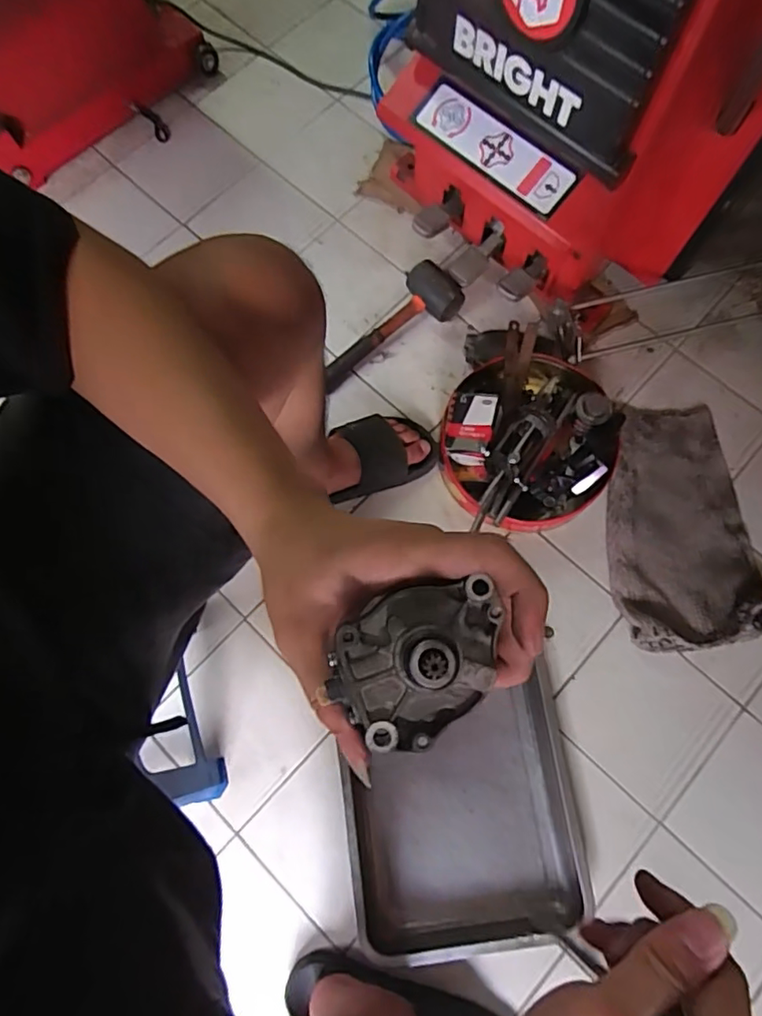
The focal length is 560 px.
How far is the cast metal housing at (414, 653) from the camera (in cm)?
22.0
